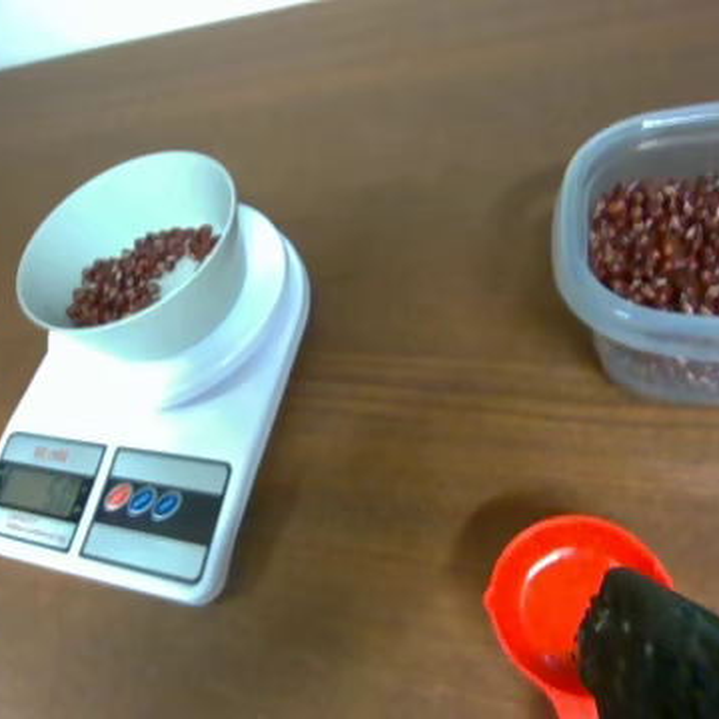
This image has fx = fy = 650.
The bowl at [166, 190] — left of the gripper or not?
Yes.
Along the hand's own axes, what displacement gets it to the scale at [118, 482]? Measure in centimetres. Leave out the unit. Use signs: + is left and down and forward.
(8.2, 11.6, 19.2)
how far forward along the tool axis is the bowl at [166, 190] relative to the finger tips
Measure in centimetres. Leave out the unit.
29.5
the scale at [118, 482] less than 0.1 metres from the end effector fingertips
No.
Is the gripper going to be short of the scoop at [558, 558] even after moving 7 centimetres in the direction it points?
Yes.
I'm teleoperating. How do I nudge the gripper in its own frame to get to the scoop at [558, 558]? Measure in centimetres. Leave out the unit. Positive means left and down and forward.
(-9.7, 8.9, 10.8)
